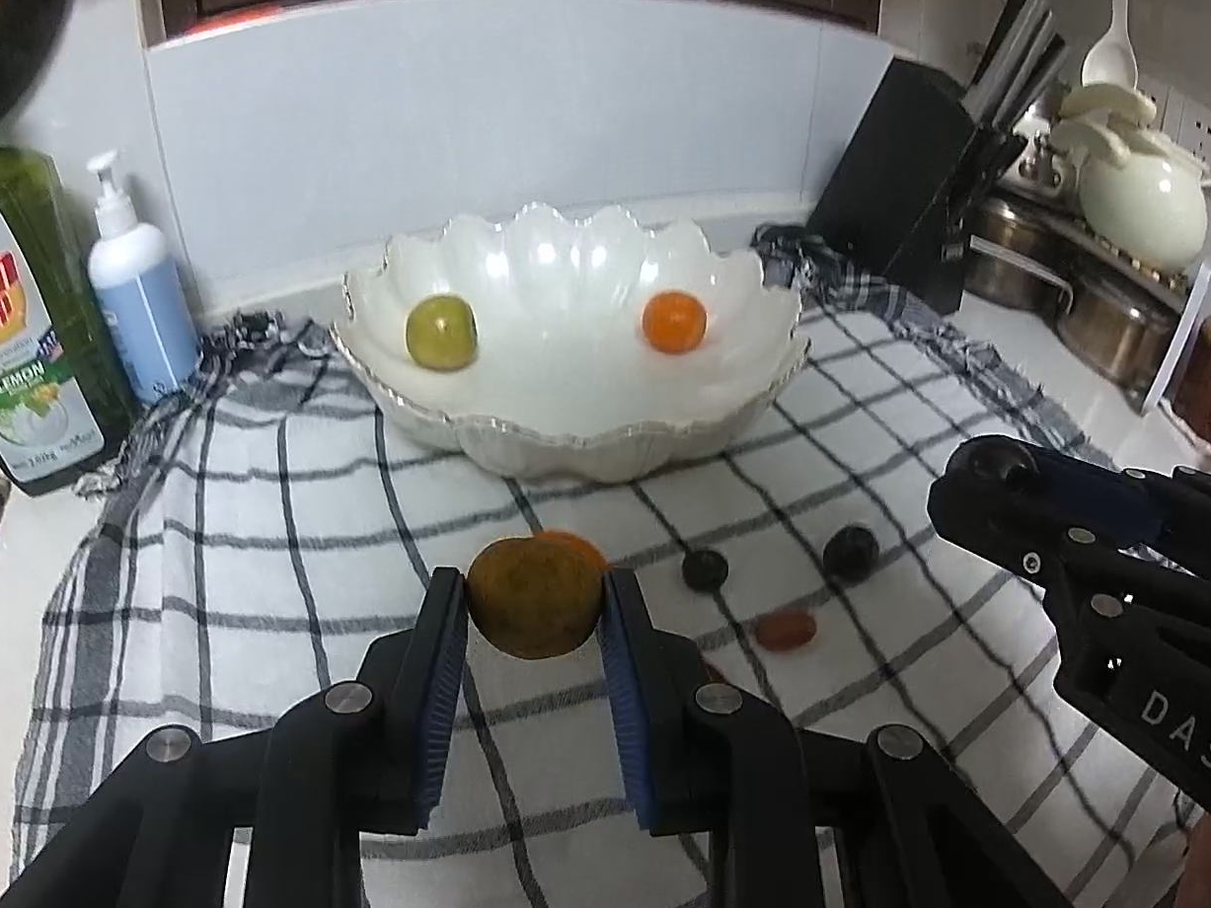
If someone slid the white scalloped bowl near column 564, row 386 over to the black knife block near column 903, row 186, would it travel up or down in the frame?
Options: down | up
up
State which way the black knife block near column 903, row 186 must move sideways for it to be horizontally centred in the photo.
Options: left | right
left
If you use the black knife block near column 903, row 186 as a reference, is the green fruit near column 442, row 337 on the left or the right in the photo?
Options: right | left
left
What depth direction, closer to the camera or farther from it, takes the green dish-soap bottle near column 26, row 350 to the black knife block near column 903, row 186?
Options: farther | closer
farther
